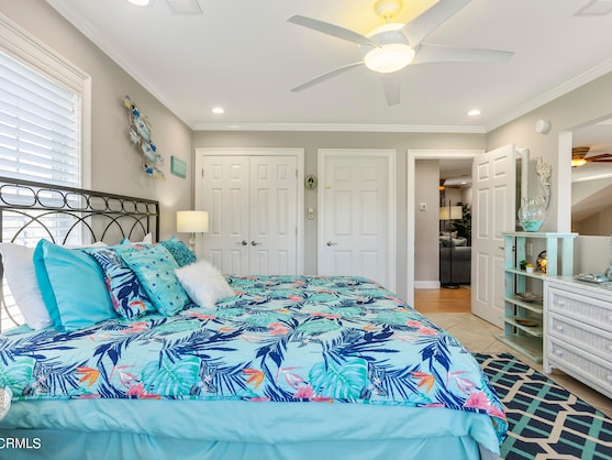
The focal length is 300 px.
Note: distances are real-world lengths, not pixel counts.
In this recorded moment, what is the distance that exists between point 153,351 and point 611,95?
12.1ft

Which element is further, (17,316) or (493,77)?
(493,77)

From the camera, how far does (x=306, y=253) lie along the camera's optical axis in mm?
4038

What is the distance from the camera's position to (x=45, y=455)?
46.6 inches

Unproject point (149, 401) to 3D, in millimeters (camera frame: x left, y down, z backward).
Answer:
(617, 674, -1174)

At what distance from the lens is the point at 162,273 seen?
5.57 ft

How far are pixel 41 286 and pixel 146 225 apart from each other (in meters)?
1.50

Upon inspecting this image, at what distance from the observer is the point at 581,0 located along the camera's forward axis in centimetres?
182

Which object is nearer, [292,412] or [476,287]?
[292,412]

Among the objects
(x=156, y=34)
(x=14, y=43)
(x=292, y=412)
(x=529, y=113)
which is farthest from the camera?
(x=529, y=113)

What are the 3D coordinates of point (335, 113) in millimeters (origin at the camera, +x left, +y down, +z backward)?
(-343, -1368, -3585)

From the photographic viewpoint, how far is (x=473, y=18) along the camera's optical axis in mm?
1942

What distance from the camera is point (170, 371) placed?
117 centimetres

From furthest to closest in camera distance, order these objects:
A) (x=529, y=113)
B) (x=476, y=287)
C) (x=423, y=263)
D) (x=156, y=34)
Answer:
(x=423, y=263) → (x=476, y=287) → (x=529, y=113) → (x=156, y=34)

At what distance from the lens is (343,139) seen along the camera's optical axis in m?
4.05

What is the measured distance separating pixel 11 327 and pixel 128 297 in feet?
2.06

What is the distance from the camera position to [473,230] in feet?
13.7

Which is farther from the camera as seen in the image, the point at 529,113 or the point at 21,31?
the point at 529,113

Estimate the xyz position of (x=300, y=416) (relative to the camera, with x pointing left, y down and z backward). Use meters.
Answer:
(0.02, 0.73, -1.19)

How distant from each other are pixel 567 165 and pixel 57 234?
423cm

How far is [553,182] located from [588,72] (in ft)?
3.16

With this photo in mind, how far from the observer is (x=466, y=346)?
305cm

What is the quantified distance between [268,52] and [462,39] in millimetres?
1388
